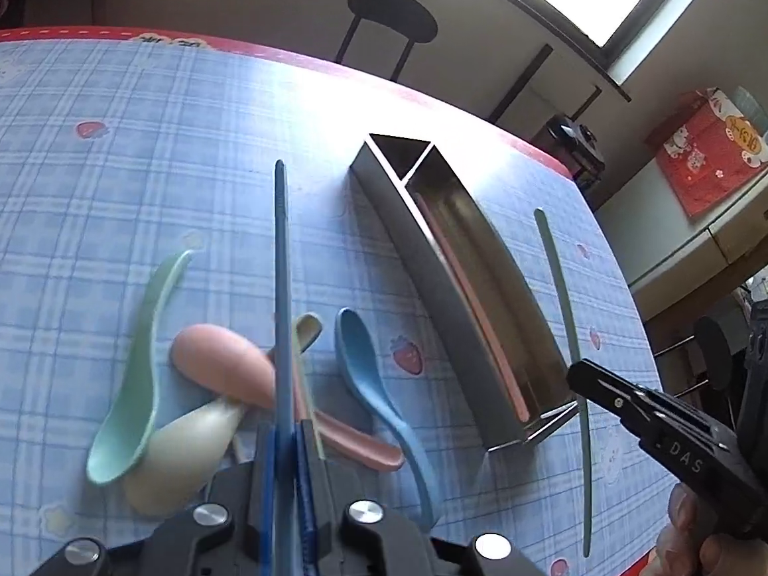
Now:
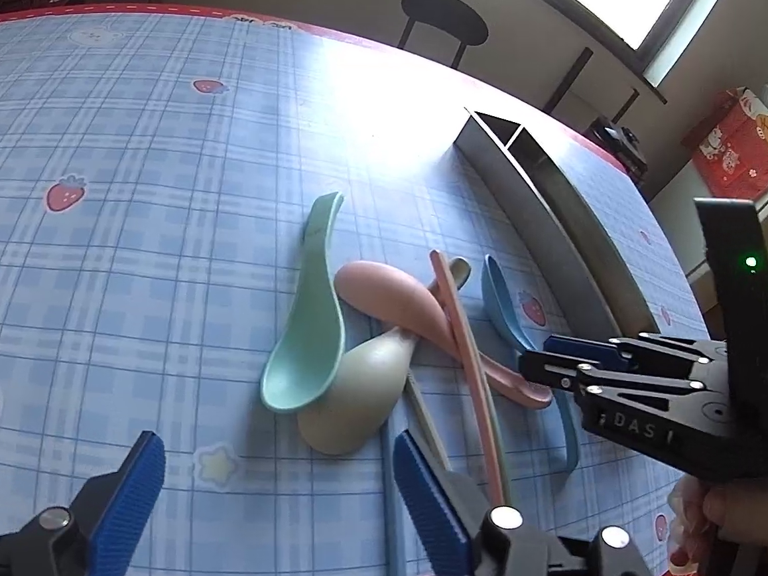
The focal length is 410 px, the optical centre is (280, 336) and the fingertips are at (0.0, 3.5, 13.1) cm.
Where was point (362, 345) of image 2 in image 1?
[184, 416]
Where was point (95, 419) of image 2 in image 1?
out of view
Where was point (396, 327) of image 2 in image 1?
[223, 396]
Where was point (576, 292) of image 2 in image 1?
[458, 335]
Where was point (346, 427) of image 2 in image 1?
[163, 493]
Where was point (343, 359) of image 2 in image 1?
[156, 434]
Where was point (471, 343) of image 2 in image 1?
[303, 408]
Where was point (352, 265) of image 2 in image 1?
[188, 331]
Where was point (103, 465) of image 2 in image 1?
out of view
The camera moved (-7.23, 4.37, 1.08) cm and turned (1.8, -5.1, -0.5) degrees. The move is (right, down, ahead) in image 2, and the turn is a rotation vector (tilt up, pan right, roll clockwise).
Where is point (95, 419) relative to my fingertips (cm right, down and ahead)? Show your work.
Match in image 1: out of view, so can't triangulate
Depth ≈ 16.3 cm
Right of the camera ≈ -8.1 cm
Down from the camera ≈ 3.6 cm
From the fingertips = (right, down, depth) - fingertips = (-8.1, 3.6, 16.3) - (0.0, 3.5, 13.1) = (-8.1, 0.1, 3.2) cm
Would the fingertips close on that exact spot? no
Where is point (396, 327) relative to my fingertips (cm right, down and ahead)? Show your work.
Match in image 1: (223, 396)
Lens distortion: small
Corrected for the turn = (223, 396) rotated by (-1.8, 5.1, 0.5) degrees = (259, 408)
Parallax in x = 259 - 396 = -137 px
Pixels from centre = 259 - 280 = -21 px
Depth = (focal length × move right - pixels from centre × move ahead) / parallax = (410 × (-7.23) - (-21) × 1.08) / (-137) = (-2964.3 - (-22.68)) / (-137) = -2941.62 / (-137) = 21.5 cm
Right of the camera ≈ 6.3 cm
Down from the camera ≈ -0.5 cm
From the fingertips = (right, down, depth) - fingertips = (6.3, -0.5, 21.5) - (0.0, 3.5, 13.1) = (6.3, -4.0, 8.4) cm
Would the fingertips close on that exact spot? no
